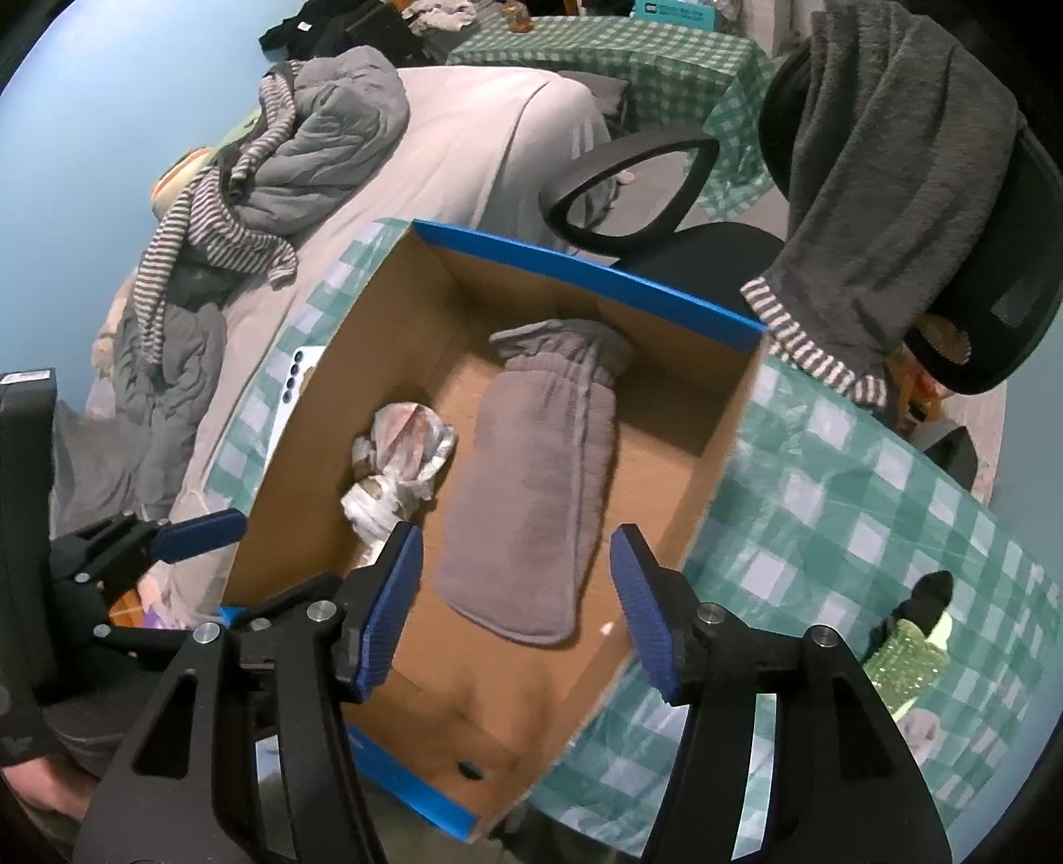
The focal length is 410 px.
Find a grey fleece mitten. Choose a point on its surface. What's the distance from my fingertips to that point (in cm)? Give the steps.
Where the fingertips would meet: at (517, 543), depth ≈ 12.9 cm
Grey fleece mitten: at (538, 492), depth ≈ 24.0 cm
Ahead = object depth − fingertip depth = 24.0 − 12.9 = 11.1 cm
Right of the fingertips ≈ 1.3 cm
Down from the fingertips ≈ 0.0 cm
Distance = √(ahead² + right² + down²) = √(11.1² + 1.3² + 0.0²) = 11.2 cm
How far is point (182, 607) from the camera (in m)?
0.72
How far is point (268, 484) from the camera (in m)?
0.23
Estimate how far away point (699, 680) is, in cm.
6.1
